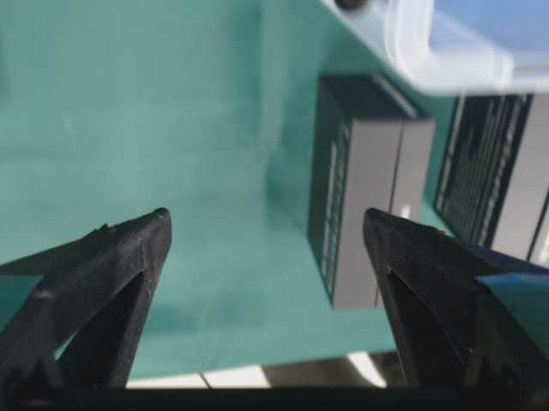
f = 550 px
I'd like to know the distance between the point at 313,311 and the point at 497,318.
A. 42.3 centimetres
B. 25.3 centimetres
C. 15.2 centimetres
A.
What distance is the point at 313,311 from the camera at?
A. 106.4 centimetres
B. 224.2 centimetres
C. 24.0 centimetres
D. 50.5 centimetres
D.
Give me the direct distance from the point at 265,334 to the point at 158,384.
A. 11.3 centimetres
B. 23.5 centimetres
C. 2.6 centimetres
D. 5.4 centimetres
A.
